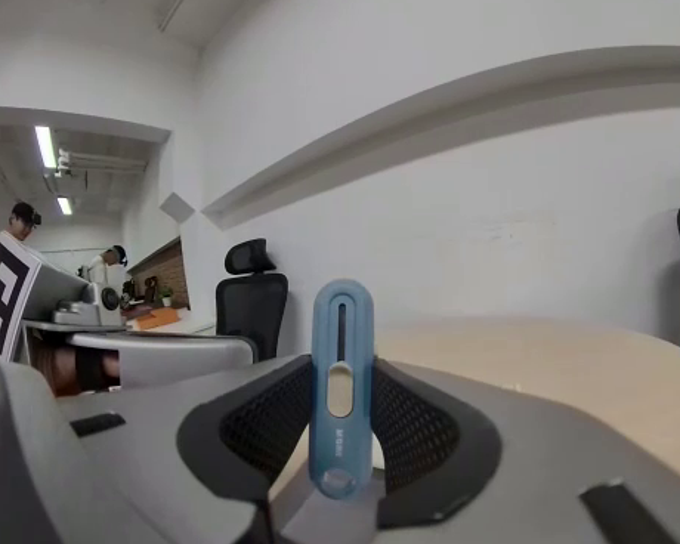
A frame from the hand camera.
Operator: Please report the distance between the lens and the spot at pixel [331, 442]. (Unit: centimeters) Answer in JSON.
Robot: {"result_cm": 9.8}
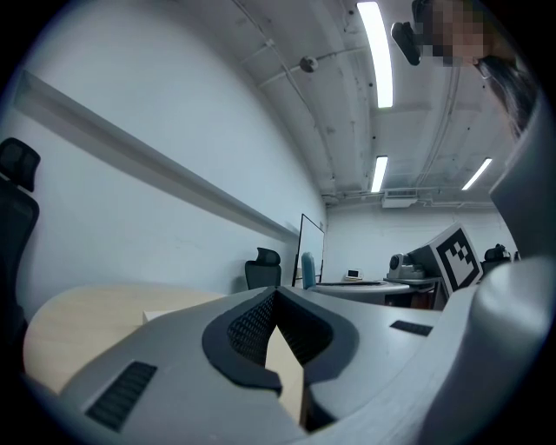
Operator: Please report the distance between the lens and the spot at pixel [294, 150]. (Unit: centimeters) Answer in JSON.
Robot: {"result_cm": 216.6}
